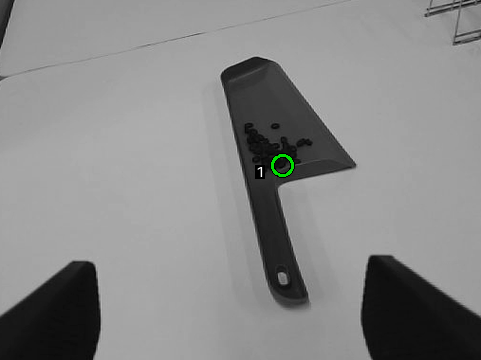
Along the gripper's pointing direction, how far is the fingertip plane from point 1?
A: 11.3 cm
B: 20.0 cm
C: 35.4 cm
C
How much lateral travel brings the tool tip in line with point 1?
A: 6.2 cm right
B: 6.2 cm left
A
